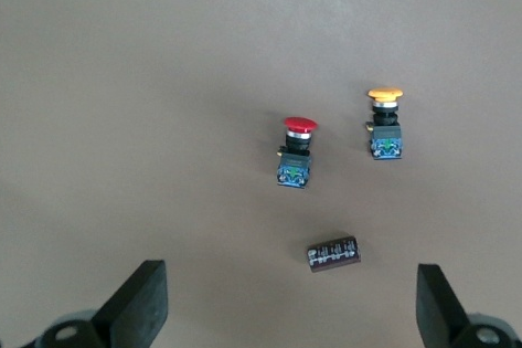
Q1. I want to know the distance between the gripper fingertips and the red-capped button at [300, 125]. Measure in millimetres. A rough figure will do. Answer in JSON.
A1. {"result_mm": 330}

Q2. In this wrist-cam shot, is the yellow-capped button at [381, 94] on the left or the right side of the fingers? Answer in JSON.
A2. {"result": "right"}

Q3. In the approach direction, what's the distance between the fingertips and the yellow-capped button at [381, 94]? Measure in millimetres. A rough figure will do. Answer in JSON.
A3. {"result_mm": 328}

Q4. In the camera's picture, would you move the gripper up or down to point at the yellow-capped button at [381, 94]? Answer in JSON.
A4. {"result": "up"}

